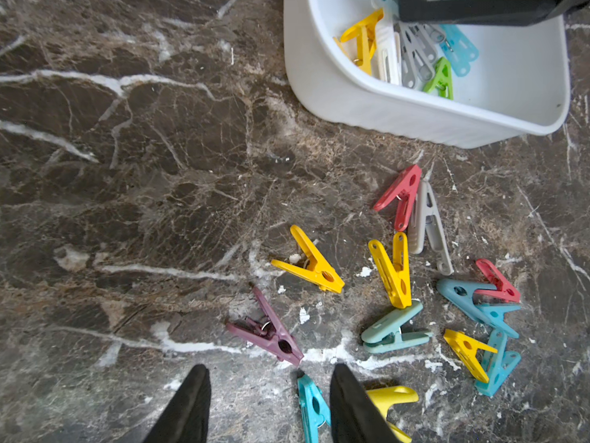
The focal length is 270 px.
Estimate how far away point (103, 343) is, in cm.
15.4
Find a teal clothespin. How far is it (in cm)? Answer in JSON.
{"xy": [500, 363], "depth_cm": 25.4}
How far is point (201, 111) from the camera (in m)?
0.185
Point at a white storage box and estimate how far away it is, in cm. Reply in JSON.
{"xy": [511, 95], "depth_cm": 25.5}
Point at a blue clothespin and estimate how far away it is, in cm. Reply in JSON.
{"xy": [383, 337], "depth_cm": 20.0}
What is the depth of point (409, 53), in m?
0.237
